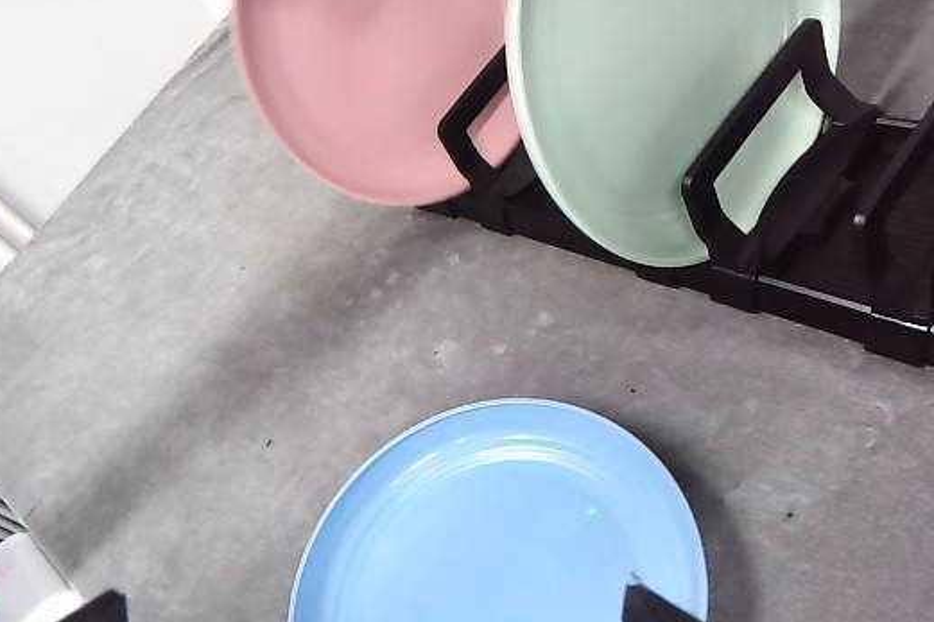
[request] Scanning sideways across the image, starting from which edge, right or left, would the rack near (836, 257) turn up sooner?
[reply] right
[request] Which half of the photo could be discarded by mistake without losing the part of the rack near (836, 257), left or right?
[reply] left
